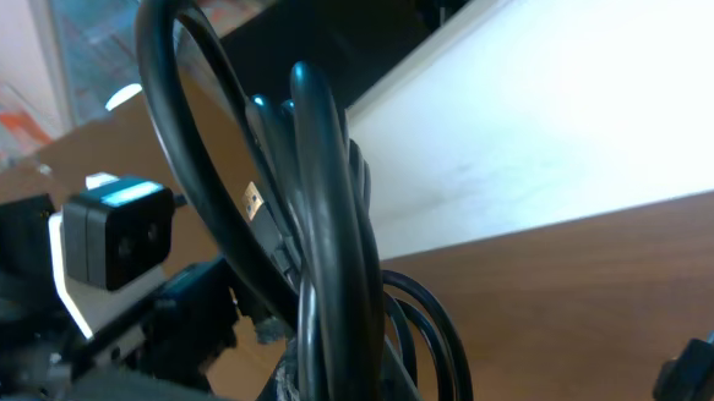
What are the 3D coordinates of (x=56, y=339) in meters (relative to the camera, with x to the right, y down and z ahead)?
(-0.160, 0.074, 0.207)

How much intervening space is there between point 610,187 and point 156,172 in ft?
3.021

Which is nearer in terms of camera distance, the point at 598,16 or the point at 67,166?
the point at 598,16

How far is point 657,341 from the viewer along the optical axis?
1.420 ft

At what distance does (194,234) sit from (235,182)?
16.2 cm

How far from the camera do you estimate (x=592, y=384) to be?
0.447 metres

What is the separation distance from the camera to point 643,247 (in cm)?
53.9

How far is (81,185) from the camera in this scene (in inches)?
33.22

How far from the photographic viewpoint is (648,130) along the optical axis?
52.4 cm

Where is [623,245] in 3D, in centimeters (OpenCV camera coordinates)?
(38.0, 6.4, 56.7)

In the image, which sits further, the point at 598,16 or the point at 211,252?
the point at 211,252

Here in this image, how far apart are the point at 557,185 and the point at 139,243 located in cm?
64.4

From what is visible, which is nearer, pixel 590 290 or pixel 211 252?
pixel 590 290

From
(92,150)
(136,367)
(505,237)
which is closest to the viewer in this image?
(136,367)

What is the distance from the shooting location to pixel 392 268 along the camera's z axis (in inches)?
42.12

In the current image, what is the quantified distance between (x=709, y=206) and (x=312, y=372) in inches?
25.51

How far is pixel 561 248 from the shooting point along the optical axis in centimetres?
65.4

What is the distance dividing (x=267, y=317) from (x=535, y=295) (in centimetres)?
50.2

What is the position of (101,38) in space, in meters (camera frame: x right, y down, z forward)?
(-1.629, -1.033, 2.496)

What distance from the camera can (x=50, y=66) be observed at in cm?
163.9

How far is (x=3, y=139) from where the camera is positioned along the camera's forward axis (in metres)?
2.164

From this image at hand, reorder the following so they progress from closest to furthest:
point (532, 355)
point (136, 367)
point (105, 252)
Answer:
point (105, 252), point (136, 367), point (532, 355)

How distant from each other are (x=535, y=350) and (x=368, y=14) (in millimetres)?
1186
